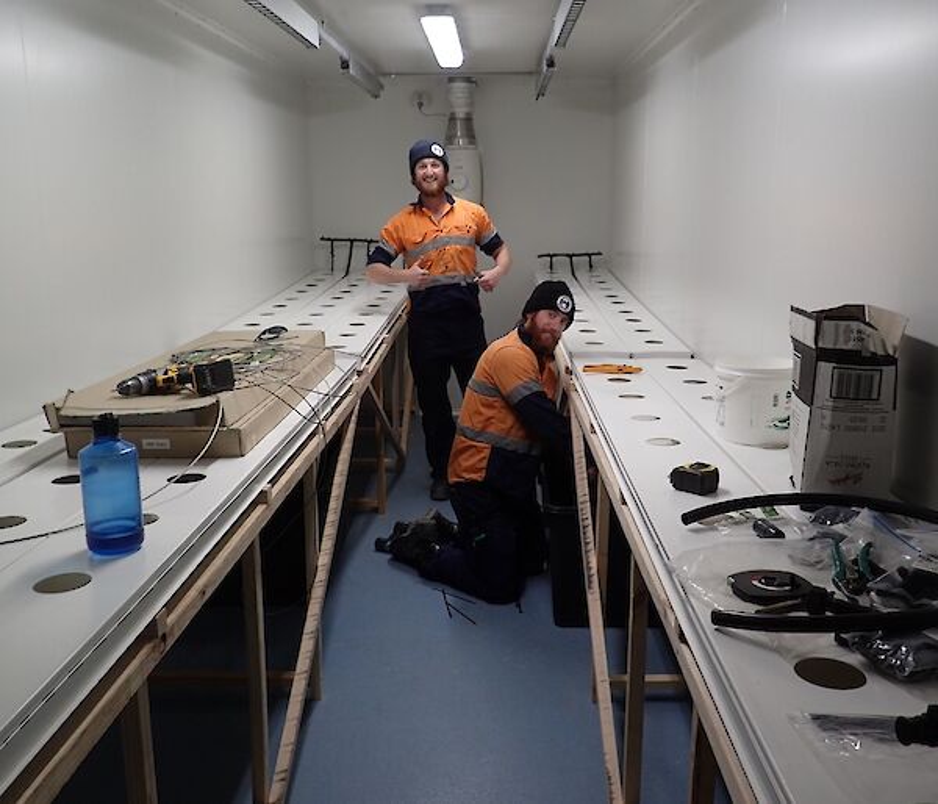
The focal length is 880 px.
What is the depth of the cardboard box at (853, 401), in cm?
147.8
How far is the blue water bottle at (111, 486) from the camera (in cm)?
138.0
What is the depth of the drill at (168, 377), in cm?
196.5
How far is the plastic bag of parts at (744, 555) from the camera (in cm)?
128.3
